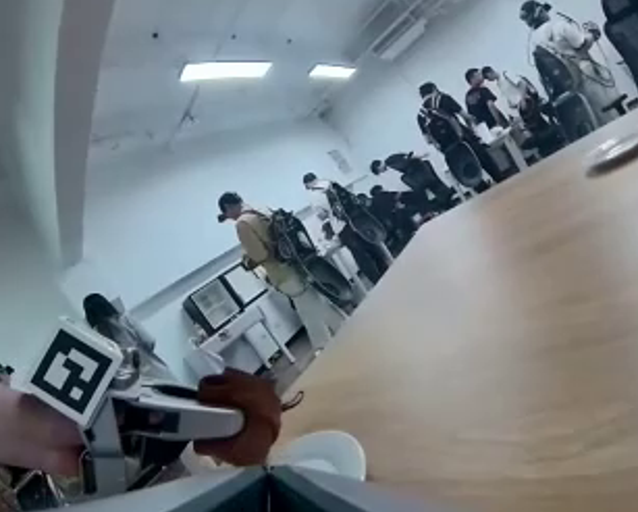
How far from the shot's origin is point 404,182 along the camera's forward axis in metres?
4.431

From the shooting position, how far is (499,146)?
310.8 cm

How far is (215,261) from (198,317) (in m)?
0.657

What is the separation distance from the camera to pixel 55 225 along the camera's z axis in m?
1.527

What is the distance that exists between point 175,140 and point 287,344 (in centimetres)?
263.9

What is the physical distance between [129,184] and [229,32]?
1.796m

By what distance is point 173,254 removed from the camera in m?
2.800

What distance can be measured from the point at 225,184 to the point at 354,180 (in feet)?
7.964

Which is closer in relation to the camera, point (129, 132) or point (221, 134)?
point (129, 132)

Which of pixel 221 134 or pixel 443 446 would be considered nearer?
pixel 443 446

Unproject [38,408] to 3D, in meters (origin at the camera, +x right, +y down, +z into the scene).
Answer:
(-0.221, 0.113, 0.168)

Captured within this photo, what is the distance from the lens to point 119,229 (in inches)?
99.82

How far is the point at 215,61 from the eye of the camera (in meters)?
2.522

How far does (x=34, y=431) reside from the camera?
16.1 centimetres

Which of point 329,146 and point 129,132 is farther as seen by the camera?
point 329,146

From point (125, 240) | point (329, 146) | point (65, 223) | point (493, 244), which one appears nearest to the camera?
point (493, 244)

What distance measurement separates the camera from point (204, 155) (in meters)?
3.537

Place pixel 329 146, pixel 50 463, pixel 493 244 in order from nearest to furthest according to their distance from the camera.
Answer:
pixel 50 463 < pixel 493 244 < pixel 329 146

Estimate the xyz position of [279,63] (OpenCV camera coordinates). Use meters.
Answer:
(-0.422, -2.428, 3.755)

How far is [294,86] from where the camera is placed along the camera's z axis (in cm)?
439.8

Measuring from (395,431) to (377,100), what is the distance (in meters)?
5.507

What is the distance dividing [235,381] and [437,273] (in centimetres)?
40.9

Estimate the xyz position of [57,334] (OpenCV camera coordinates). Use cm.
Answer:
(-19.9, 5.3, 18.4)
